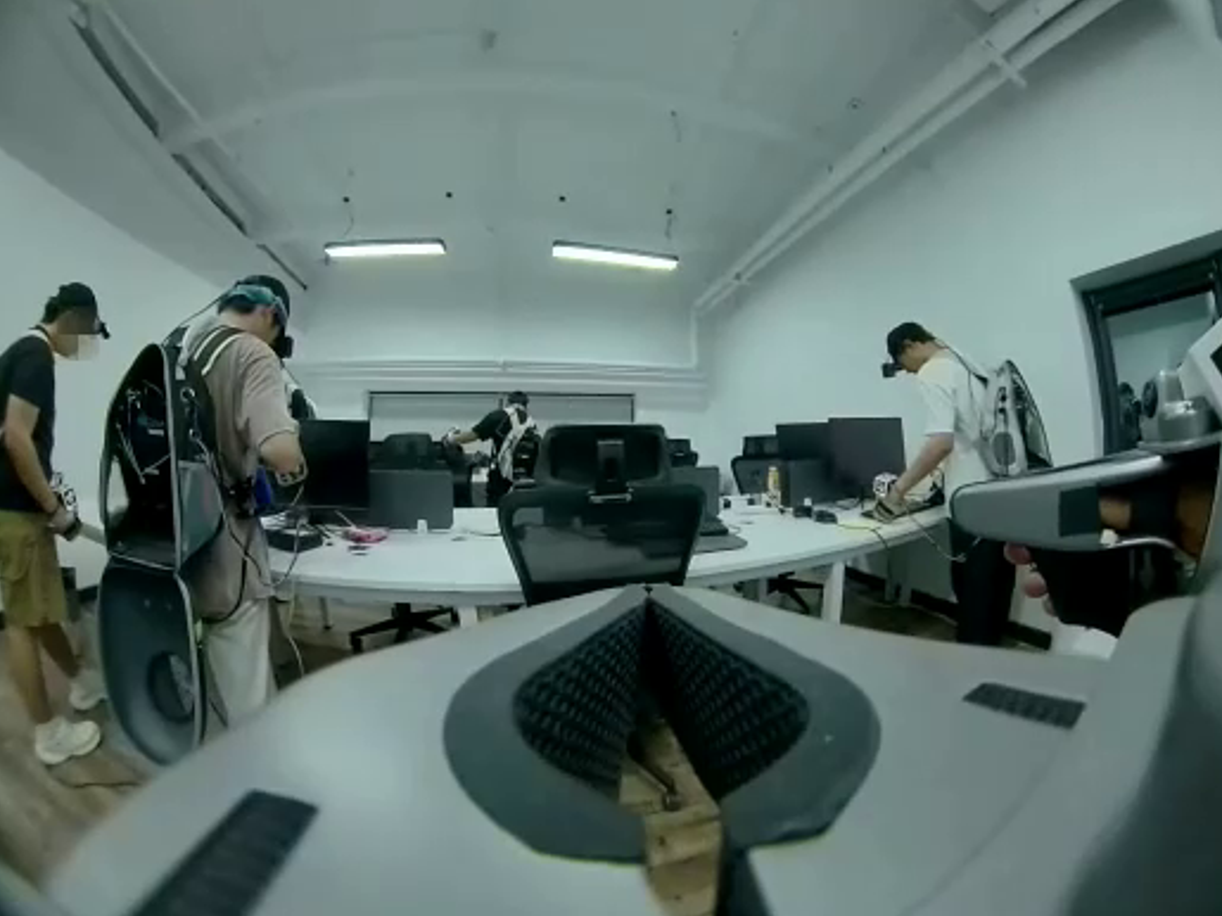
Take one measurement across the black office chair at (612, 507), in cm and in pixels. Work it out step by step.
Actual size ≈ 48.9 cm
Edge pixels: (502, 522), (702, 495)
Apparent size = √((702 - 502)² + (522 - 495)²) = 202 px
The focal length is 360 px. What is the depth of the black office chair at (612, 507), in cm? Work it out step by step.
Distance = focal length · actual size / apparent size = 360 · 48.9 / 202 = 87.1 cm
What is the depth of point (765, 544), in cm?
116.8
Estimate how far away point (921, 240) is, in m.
1.886
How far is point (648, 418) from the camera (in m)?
4.805
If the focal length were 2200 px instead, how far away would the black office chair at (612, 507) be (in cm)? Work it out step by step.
Distance = focal length · actual size / apparent size = 2200 · 48.9 / 202 = 532.6 cm
